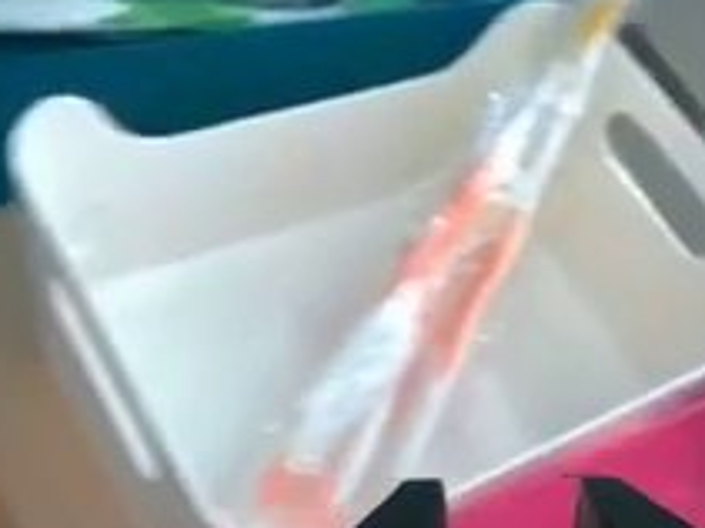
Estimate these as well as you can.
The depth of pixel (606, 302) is 380 mm.
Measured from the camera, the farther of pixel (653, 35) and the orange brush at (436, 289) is pixel (653, 35).
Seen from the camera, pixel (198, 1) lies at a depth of 423 mm.
